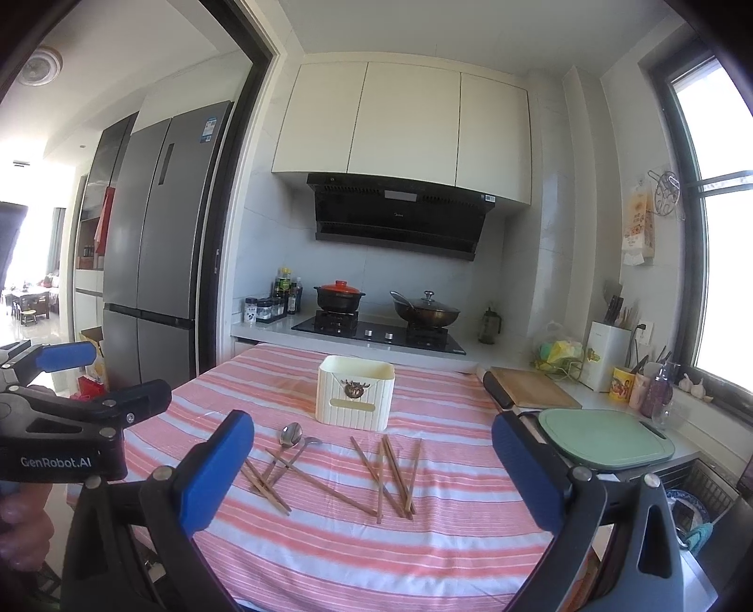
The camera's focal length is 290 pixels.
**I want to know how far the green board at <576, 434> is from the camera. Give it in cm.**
48.0 centimeters

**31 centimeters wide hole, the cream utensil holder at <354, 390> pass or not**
yep

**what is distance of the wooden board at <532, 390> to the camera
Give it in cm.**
74.9 centimeters

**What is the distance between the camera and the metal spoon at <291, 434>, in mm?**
519 millimeters

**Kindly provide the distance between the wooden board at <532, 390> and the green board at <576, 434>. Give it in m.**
0.274 meters

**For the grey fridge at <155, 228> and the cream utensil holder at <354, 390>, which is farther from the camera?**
the grey fridge

